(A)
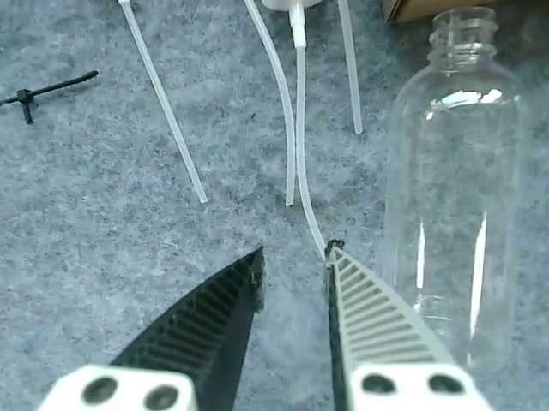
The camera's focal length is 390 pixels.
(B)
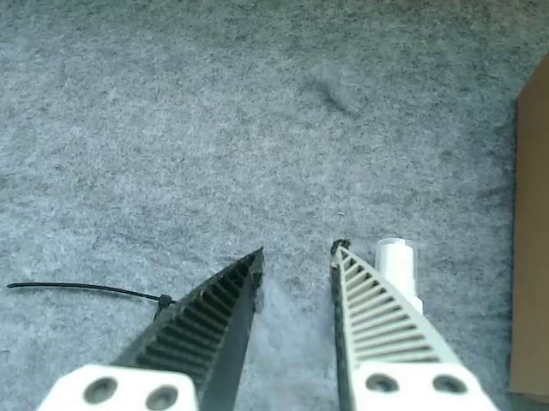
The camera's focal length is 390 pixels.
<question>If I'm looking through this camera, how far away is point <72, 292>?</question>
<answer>18.1 cm.</answer>
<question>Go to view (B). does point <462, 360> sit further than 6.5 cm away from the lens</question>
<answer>Yep.</answer>
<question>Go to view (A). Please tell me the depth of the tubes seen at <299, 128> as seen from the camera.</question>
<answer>15.1 cm.</answer>
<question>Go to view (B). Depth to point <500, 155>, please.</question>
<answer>19.7 cm.</answer>
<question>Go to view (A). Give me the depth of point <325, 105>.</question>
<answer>14.8 cm.</answer>
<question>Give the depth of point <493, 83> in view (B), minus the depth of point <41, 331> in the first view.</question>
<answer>3.1 cm.</answer>
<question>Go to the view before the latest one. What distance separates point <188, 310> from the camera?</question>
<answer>10.2 cm.</answer>
